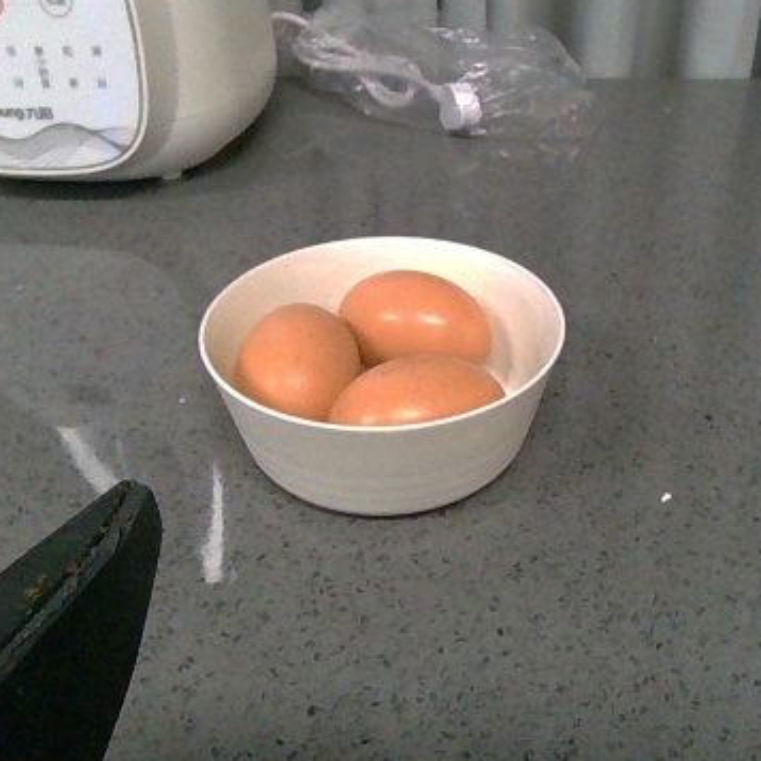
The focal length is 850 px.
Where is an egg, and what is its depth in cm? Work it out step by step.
Position in the image: (401, 314)
Opposite edges: (342, 319), (485, 313)
Apparent size = √((485 − 342)² + (319 − 313)²) = 143 px
True size ≈ 5.0 cm
Depth = focal length × true size / apparent size = 850 × 5.0 / 143 = 29.7 cm
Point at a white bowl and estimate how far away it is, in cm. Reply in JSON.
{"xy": [359, 470], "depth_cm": 23.9}
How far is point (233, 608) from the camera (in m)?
0.233
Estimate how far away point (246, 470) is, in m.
0.282
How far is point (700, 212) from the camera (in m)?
0.462
